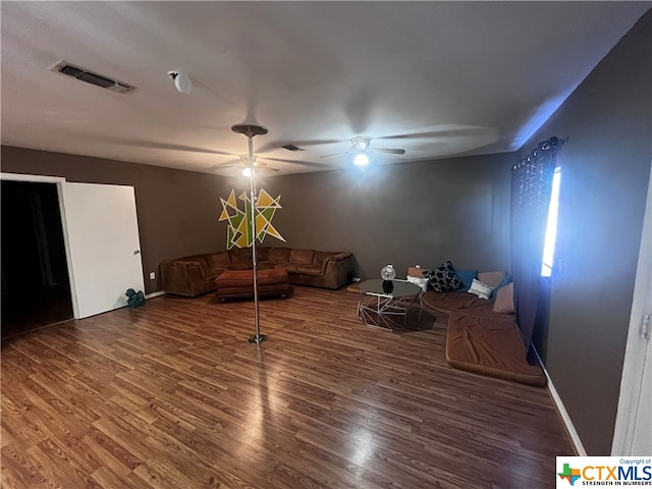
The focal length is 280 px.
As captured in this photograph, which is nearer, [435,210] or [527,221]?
[527,221]

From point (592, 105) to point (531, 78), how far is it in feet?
1.31

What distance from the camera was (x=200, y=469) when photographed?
161 centimetres

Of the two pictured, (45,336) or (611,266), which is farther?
(45,336)

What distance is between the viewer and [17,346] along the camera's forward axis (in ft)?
10.4

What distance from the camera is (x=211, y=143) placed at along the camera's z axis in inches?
133

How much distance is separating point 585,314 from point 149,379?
132 inches

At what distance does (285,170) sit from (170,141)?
8.80 feet

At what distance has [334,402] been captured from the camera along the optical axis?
7.08 ft

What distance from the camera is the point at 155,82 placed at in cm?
182

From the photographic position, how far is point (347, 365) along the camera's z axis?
269 centimetres

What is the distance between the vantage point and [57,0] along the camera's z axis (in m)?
1.11

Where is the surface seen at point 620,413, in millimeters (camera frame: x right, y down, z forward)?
(1362, 779, 1285)

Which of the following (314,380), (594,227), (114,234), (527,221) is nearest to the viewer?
(594,227)

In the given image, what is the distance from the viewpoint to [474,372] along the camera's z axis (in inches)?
98.6

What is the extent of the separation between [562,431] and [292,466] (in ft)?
5.82

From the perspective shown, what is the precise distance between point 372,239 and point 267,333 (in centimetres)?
302

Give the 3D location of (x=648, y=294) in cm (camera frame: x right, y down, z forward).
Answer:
(131, 21, 113)

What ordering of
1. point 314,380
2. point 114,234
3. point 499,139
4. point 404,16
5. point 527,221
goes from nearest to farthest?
1. point 404,16
2. point 314,380
3. point 527,221
4. point 499,139
5. point 114,234

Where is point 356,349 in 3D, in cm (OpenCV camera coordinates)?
(32, 113, 298)

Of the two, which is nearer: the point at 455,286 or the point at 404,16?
the point at 404,16

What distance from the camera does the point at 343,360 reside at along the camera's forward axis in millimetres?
2781

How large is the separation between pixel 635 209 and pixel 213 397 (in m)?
2.87
